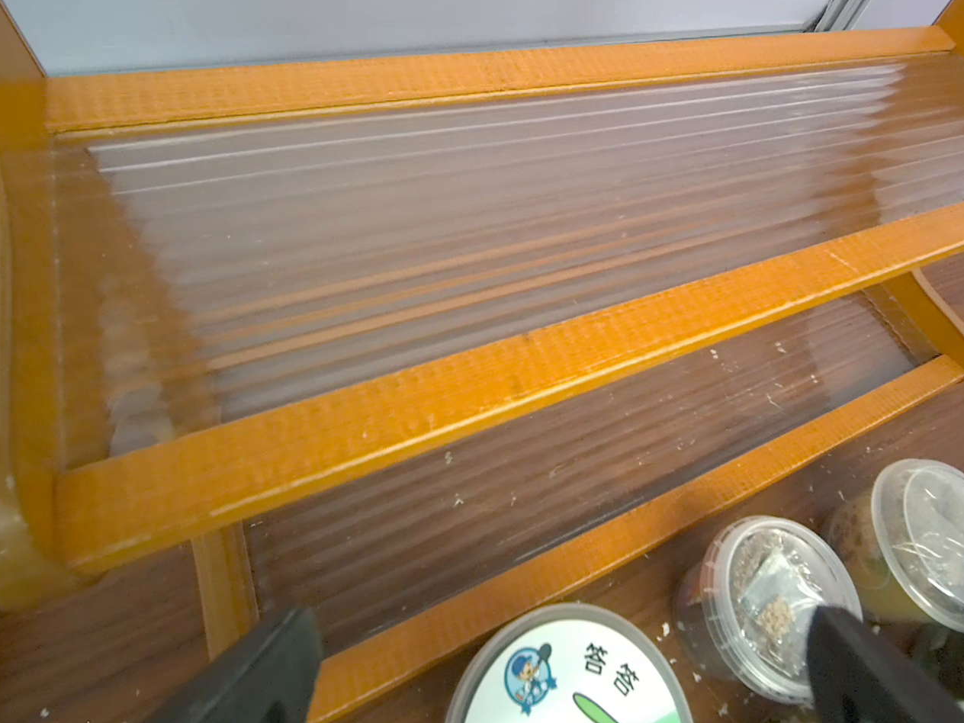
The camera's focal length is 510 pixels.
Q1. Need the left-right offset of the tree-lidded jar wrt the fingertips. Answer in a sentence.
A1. Lining my fingers up with the tree-lidded jar takes a sideways move of 0.5 centimetres right.

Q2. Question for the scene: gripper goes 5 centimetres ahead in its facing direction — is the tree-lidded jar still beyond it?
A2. No

